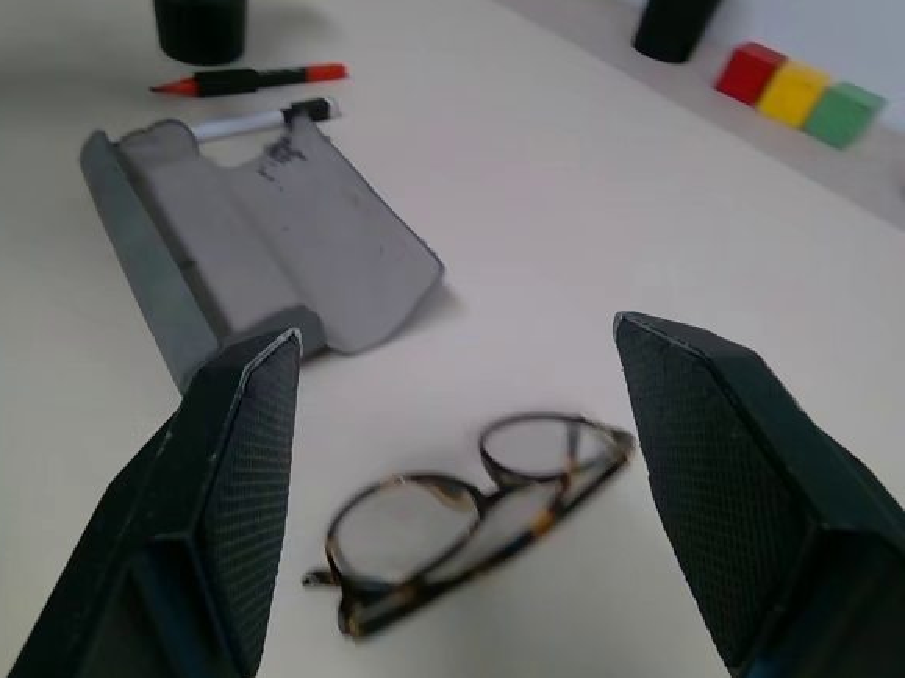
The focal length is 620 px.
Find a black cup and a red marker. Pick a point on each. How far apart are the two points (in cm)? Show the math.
Black cup: pixel (197, 33), depth ≈ 41.0 cm
Red marker: pixel (233, 80), depth ≈ 39.9 cm
Gap across the image ≈ 4.5 cm
Depth gap = 41.0 − 39.9 = 1.1 cm
Total distance = √(gap across the image² + depth gap²) = √(4.5² + 1.1²) = 4.6 cm
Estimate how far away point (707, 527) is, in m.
0.074
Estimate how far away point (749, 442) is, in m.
0.065
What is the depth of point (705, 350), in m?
0.077
